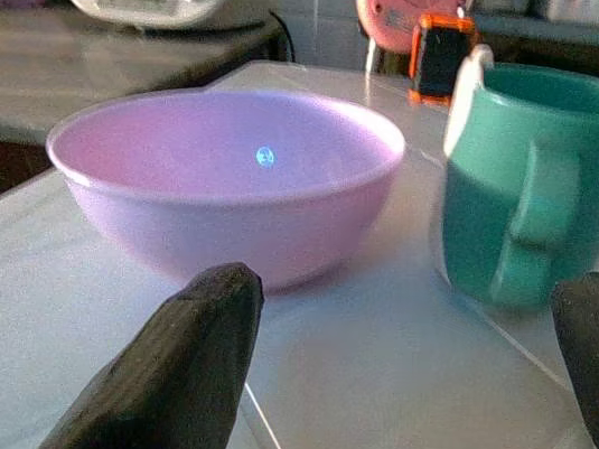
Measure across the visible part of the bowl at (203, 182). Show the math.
Actual size ≈ 11.5 cm
Edge pixels: (58, 168), (383, 201)
Apparent size = √((383 − 58)² + (201 − 168)²) = 327 px
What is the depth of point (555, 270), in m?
0.18
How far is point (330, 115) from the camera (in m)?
0.26
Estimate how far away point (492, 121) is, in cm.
17.1
